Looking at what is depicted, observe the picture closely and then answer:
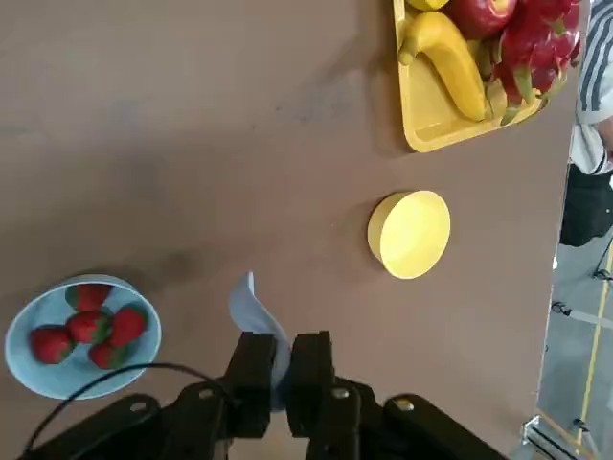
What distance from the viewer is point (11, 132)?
302 mm

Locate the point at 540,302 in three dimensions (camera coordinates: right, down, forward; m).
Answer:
(0.481, 0.142, 0.764)

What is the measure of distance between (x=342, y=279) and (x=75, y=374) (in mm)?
318

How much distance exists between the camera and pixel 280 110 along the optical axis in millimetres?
400

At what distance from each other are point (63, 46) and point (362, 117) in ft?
0.999

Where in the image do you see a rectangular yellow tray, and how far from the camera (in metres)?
[419, 125], 0.488 metres

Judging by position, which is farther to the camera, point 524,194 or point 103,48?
point 524,194

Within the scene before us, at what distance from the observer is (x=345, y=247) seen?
0.492 metres

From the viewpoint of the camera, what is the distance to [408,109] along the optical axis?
439 millimetres

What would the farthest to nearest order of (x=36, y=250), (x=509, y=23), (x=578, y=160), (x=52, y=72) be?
(x=578, y=160)
(x=509, y=23)
(x=36, y=250)
(x=52, y=72)

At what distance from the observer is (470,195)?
576 mm

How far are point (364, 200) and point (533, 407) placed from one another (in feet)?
2.522

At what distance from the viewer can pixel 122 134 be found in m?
0.338

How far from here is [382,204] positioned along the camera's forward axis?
1.587 feet

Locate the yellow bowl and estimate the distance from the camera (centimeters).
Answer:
[409, 233], 52.8 centimeters

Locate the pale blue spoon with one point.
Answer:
(252, 308)

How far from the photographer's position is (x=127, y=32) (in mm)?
319

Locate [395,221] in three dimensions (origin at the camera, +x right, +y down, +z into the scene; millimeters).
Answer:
(118, -17, 511)

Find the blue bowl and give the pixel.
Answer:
[80, 334]

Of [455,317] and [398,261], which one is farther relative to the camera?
[455,317]

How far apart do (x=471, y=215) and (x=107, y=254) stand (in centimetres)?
51.4
